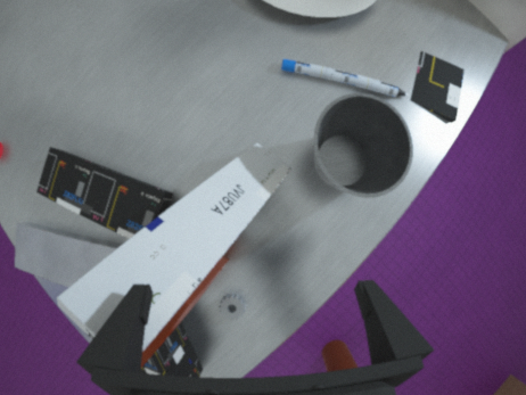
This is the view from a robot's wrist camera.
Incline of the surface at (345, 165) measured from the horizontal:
0 deg
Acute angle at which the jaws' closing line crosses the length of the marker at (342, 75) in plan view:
12 deg
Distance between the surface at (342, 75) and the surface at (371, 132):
8 centimeters
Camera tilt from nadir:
3 deg
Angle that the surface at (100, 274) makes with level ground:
56 deg
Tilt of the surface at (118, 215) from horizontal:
0 deg
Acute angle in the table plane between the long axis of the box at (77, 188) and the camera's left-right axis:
20 deg
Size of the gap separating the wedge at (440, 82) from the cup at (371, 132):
9 centimeters
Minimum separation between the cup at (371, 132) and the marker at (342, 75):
6 centimeters
